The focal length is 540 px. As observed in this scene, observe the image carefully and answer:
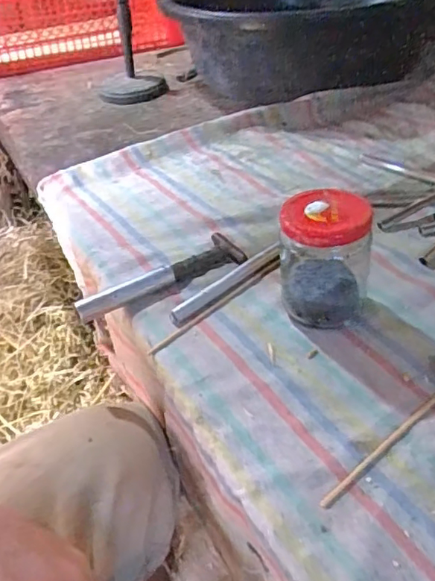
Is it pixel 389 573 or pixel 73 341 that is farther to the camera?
pixel 73 341

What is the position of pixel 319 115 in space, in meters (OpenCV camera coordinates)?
(0.135, -0.230, 0.719)

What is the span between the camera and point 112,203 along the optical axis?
0.620 meters

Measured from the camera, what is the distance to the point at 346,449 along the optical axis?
0.346m

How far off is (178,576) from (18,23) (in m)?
1.018

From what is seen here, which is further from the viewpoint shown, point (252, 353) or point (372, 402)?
point (252, 353)

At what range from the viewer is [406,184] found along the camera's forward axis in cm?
58.2

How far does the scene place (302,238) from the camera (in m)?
0.375

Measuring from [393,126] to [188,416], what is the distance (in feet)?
1.634

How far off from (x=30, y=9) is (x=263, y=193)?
723mm

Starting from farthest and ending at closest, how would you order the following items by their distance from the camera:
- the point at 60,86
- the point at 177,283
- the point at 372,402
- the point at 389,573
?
the point at 60,86 > the point at 177,283 > the point at 372,402 > the point at 389,573

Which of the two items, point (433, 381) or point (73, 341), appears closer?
point (433, 381)

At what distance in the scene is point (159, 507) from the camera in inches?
17.45

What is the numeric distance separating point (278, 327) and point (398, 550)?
0.605 feet

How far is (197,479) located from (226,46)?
1.828 feet

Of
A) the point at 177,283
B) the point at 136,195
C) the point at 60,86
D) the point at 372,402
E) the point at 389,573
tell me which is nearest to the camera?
the point at 389,573

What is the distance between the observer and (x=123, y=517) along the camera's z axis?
394mm

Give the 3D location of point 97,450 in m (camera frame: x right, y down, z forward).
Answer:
(-0.090, 0.120, 0.408)

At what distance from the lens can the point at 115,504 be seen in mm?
393

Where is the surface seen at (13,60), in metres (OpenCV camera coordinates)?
(-0.392, -0.441, 1.041)

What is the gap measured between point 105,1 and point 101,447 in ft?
2.998

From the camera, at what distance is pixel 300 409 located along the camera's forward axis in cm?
37.4

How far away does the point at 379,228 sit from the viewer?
0.513 meters
